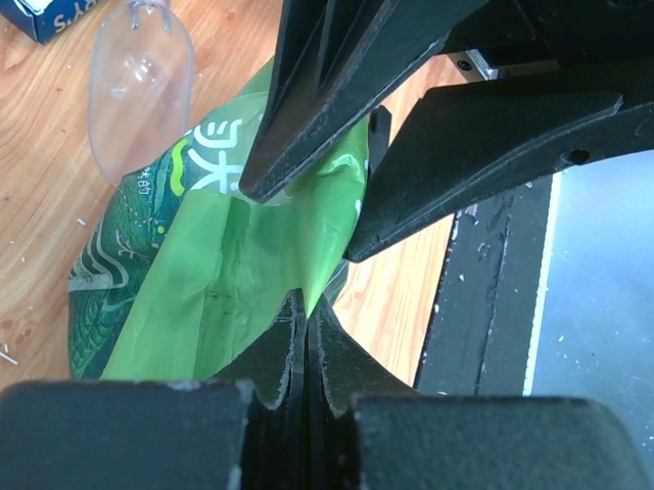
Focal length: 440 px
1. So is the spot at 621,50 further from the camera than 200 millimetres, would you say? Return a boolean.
False
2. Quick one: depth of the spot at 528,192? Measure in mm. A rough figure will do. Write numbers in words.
Four hundred eighty-three millimetres
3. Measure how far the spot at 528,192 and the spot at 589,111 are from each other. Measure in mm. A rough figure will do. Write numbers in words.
Three hundred ninety-four millimetres
